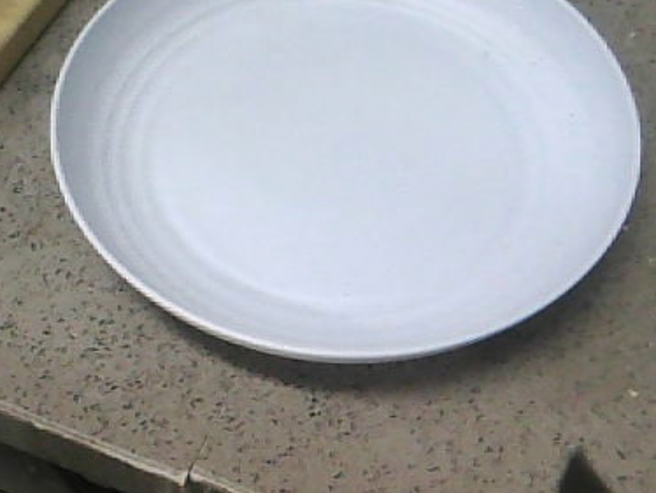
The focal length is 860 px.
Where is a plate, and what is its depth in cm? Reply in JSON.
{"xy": [348, 144], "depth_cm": 36.2}
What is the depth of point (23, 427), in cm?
30.7
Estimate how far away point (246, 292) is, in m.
0.323
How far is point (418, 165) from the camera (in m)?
0.357
